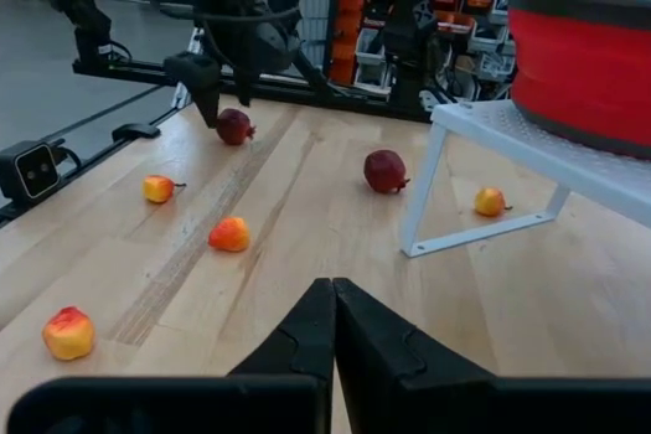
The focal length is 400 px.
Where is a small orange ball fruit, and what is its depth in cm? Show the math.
Position in the image: (70, 334)
Edges: (52, 317), (88, 353)
Apparent size = sqrt((88 - 52)**2 + (353 - 317)**2) = 51 px
Real size ~ 3.1 cm
Distance from the camera = focal length * real size / apparent size = 400 * 3.1 / 51 = 24.3 cm
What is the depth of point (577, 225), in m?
0.440
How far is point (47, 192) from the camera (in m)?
0.404
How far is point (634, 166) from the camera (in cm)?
22.4
